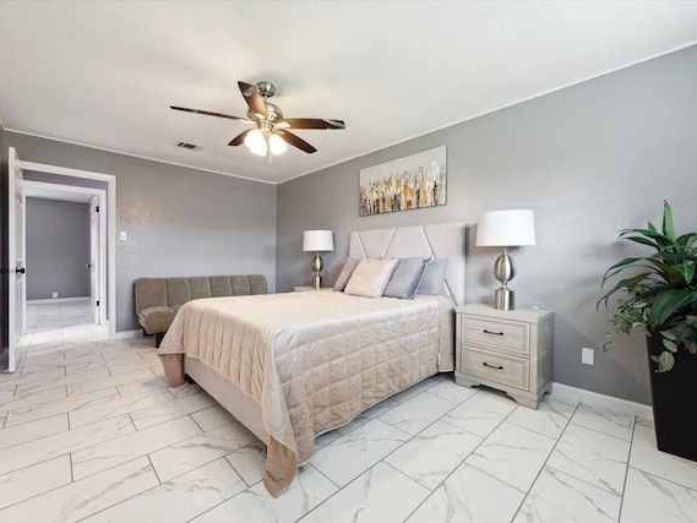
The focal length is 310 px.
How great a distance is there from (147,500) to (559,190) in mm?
3216

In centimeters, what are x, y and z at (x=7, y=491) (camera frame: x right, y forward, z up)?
(-153, 136, -104)

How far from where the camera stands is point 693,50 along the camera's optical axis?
2.02 metres

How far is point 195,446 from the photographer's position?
5.71 ft

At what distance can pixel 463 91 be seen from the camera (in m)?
2.55

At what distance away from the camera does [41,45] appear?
1.96m

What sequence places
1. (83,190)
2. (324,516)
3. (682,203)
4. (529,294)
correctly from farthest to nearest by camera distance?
(83,190), (529,294), (682,203), (324,516)

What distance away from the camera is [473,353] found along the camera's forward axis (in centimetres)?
255

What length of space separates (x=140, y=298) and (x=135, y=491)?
3.13 metres

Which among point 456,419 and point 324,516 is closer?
point 324,516

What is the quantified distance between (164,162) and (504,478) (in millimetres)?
5013

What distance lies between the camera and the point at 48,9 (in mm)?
1684

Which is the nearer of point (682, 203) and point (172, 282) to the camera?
point (682, 203)

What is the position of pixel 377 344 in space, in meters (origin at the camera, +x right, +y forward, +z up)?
(0.19, 2.07, -0.55)

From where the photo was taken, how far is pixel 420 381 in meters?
2.61

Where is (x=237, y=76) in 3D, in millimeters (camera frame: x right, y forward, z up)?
(-828, 2281, 1369)

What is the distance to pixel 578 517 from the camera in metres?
1.31

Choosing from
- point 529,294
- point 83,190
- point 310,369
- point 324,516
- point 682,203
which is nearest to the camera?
point 324,516

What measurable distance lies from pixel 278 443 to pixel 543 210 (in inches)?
101

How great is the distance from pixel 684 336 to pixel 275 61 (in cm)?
288

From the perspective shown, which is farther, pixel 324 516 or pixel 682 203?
pixel 682 203

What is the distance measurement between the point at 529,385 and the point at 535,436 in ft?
1.39

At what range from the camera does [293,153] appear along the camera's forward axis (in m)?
3.98
